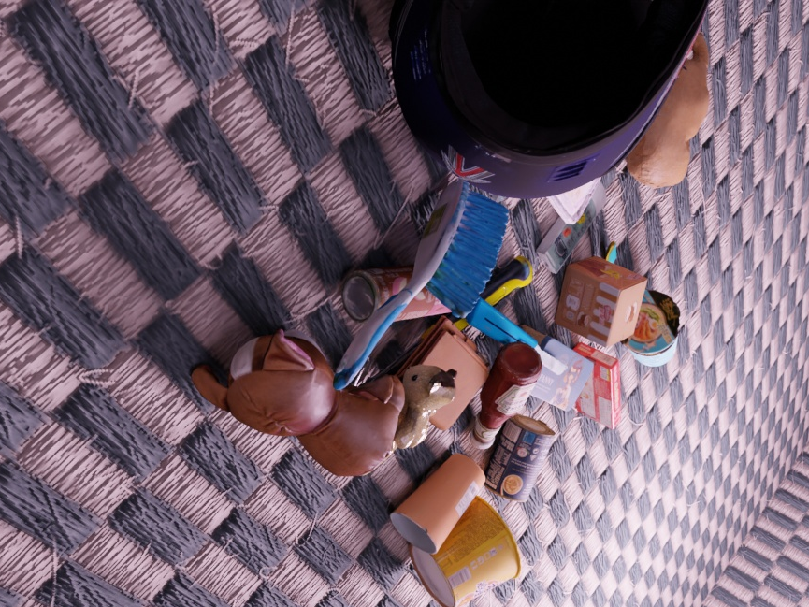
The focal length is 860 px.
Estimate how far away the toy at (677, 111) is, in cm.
119.5
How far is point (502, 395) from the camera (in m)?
1.091
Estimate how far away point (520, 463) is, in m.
1.224
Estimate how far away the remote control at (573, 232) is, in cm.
116.2
